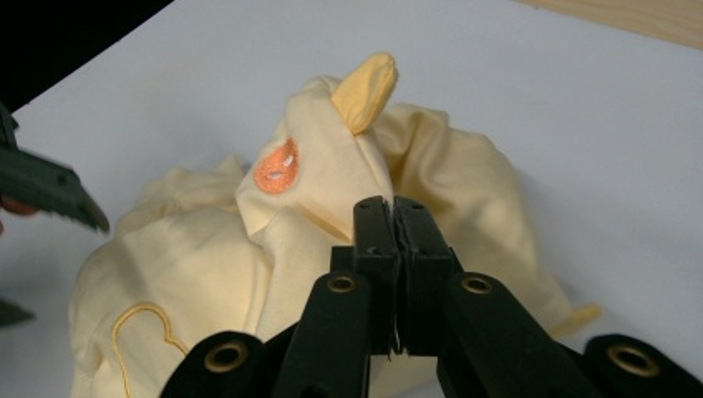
the spot at pixel (282, 88) distance from viewpoint (centimeters) ... 31.9
the spot at pixel (58, 307) distance from viewpoint (centimeters) ... 26.6
the spot at pixel (596, 169) distance from viewpoint (centimeters) ... 21.8
the spot at pixel (669, 146) distance from viewpoint (centimeters) ... 21.3
the spot at pixel (211, 161) distance from viewpoint (centimeters) ... 29.2
the spot at pixel (423, 286) distance from viewpoint (centimeters) ... 7.4
the spot at pixel (683, 337) depth (centimeters) ... 16.8
